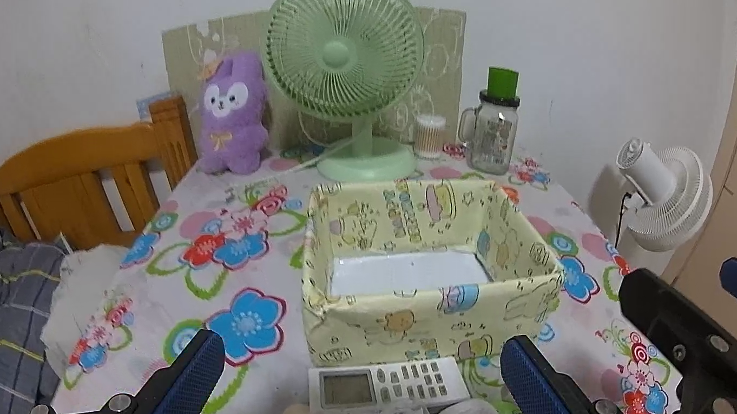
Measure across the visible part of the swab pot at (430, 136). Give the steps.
True size ≈ 8.4 cm
Edge pixels: (427, 159), (430, 114)
Apparent size = sqrt((430 - 427)^2 + (159 - 114)^2) = 45 px
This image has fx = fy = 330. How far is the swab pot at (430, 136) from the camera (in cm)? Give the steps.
Distance from the camera = focal length * true size / apparent size = 330 * 8.4 / 45 = 61.6 cm
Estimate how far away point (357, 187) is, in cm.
32.7
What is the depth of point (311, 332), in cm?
22.3
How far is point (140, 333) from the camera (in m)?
0.289
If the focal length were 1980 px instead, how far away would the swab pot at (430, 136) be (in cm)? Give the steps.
Distance from the camera = focal length * true size / apparent size = 1980 * 8.4 / 45 = 369.6 cm
